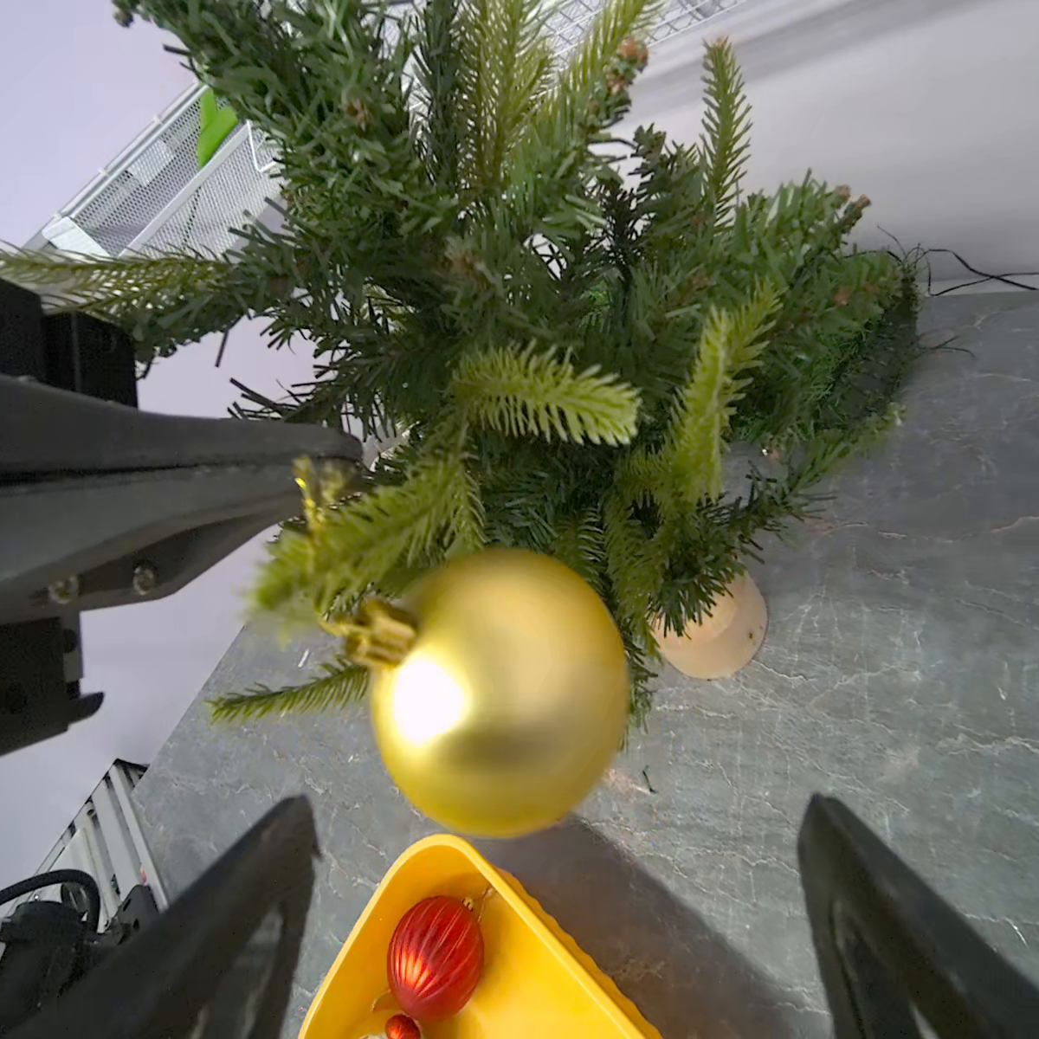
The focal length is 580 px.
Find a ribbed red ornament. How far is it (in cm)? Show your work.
Position in the image: (435, 958)
Endpoints: (388, 958), (482, 958)
Apparent span = 482 - 388 = 94 px
True span ≈ 5.5 cm
Distance = focal length × true span / apparent span = 580 × 5.5 / 94 = 33.9 cm
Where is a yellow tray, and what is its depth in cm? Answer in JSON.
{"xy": [544, 993], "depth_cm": 33.9}
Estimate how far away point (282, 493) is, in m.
0.121
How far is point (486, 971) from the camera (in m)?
0.361
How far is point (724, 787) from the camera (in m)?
0.347
